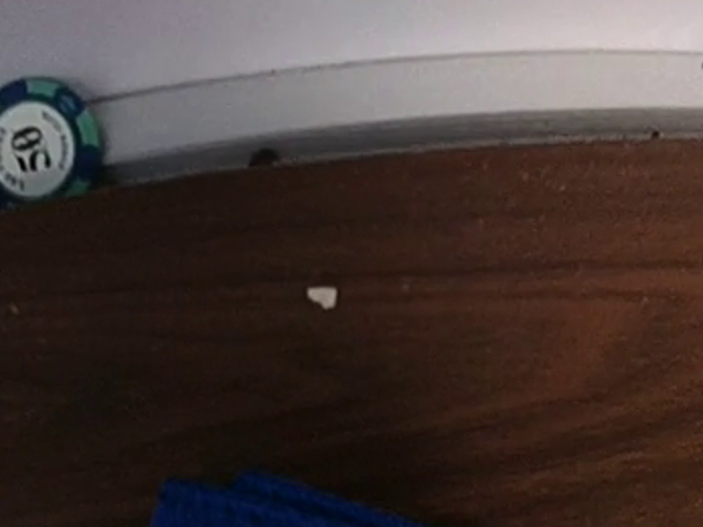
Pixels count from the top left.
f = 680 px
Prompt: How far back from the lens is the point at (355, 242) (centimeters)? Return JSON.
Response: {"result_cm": 15.0}

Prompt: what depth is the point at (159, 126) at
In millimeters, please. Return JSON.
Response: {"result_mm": 177}

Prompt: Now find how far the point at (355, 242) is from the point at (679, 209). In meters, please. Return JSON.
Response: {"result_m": 0.079}

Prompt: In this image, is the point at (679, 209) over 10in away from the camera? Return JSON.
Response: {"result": false}

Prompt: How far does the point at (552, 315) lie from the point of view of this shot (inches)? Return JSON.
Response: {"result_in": 5.7}

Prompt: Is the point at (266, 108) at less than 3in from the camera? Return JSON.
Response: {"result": false}

